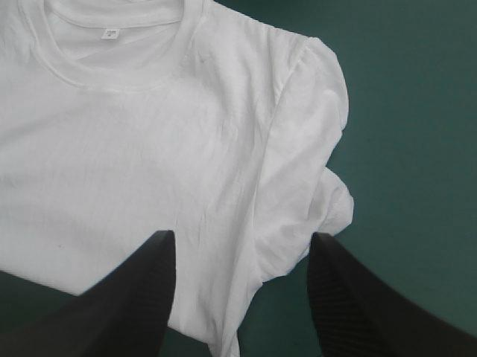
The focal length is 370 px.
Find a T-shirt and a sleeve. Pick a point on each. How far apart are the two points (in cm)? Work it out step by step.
T-shirt: at (188, 117), depth ≈ 34.4 cm
Sleeve: at (302, 200), depth ≈ 30.4 cm
Gap in the image plane ≈ 12.4 cm
Depth gap = 34.4 − 30.4 = 4.0 cm
Distance = √(gap in the image plane² + depth gap²) = √(12.4² + 4.0²) = 13.0 cm
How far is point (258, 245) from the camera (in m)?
0.290
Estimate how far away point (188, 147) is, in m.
0.338
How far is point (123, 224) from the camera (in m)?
0.330
